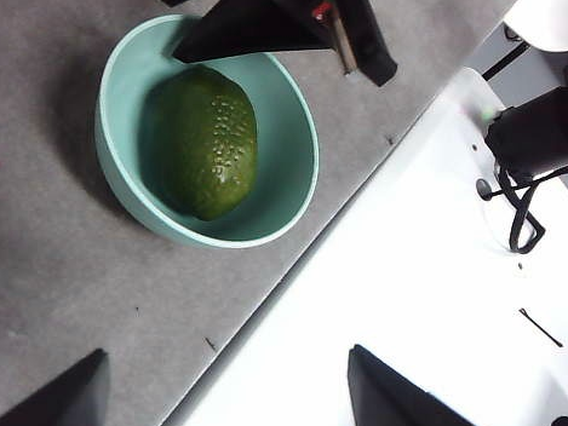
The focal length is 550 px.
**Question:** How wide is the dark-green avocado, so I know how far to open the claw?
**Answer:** ~5.1 cm

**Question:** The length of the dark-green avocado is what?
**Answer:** ~8.0 cm

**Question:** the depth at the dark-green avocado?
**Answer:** ~26.4 cm

